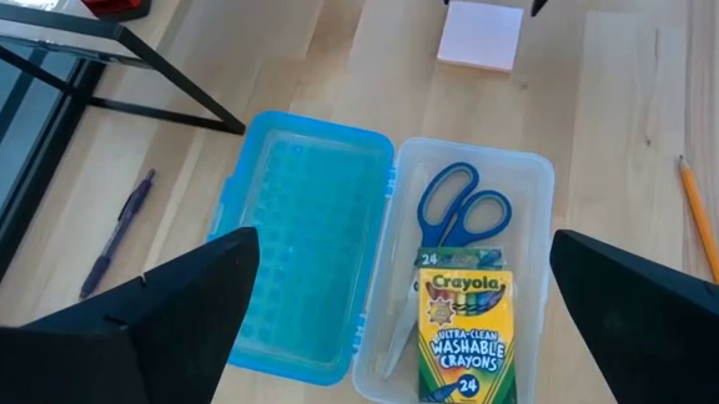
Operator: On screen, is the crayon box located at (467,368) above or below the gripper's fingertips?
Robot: Below
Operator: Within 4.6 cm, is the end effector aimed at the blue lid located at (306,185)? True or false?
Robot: False
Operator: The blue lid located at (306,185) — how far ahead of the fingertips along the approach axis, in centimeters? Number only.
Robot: 26.4
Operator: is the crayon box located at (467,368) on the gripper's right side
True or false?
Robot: True
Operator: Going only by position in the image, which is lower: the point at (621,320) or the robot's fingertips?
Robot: The point at (621,320)
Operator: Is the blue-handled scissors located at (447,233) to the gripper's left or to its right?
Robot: right
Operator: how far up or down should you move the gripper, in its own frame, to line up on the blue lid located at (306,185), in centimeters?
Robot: 7.7 down
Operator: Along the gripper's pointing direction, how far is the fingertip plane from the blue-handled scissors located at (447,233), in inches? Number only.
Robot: 8.8
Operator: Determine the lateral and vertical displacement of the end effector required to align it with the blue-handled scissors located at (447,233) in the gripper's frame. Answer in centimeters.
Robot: 6.0 to the right, then 10.8 down
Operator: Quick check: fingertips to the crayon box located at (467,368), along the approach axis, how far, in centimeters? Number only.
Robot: 13.5
